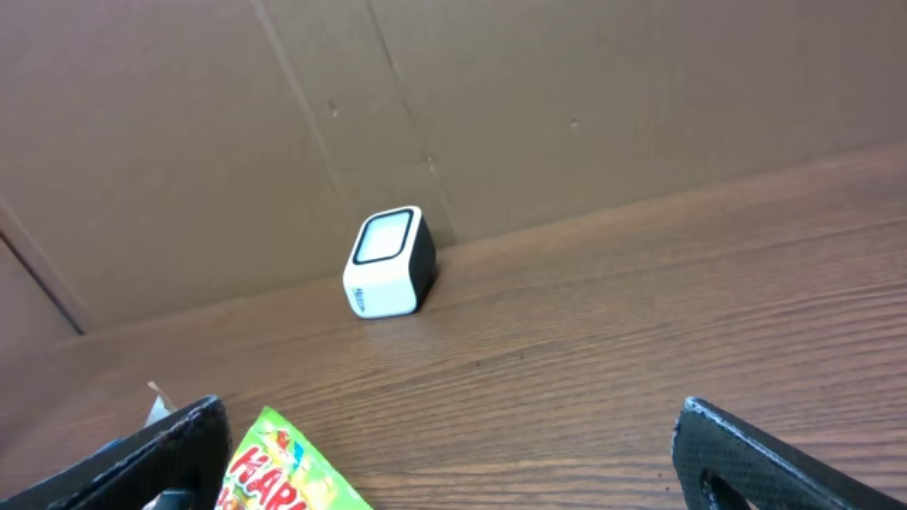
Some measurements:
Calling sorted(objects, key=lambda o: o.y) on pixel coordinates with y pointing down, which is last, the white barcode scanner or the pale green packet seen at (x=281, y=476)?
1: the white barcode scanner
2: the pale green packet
2
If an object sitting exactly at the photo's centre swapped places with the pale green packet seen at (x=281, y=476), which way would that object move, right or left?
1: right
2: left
2
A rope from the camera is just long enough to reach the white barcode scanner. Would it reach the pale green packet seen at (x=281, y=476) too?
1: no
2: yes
2
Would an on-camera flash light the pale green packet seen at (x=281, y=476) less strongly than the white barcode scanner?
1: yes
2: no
2
